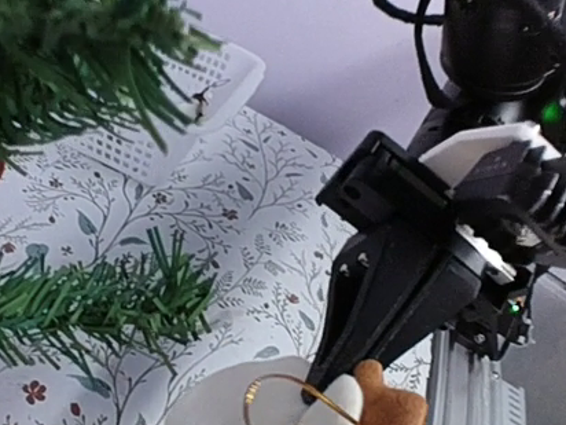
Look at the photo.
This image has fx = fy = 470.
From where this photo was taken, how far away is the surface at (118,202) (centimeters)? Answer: 42.9
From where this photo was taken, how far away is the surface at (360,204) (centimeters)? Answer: 19.2
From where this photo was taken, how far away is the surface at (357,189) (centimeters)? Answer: 18.7
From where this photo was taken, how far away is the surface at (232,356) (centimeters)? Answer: 35.5
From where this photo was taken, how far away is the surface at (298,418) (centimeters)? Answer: 16.8
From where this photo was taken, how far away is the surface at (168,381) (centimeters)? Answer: 31.3
